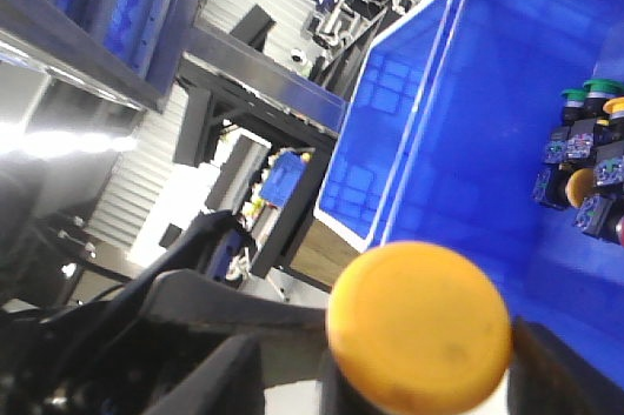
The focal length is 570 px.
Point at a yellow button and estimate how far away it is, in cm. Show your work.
Pixel: (419, 335)
Endpoints: (331, 348), (506, 311)
Apparent size = √((506 − 331)² + (348 − 311)²) = 179 px
Real size ≈ 3.6 cm
Distance = focal length × real size / apparent size = 570 × 3.6 / 179 = 11.5 cm
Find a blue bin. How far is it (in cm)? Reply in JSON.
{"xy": [357, 196], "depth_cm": 104.1}
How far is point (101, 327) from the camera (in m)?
0.170
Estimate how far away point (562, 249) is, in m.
0.549
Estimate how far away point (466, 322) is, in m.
0.112
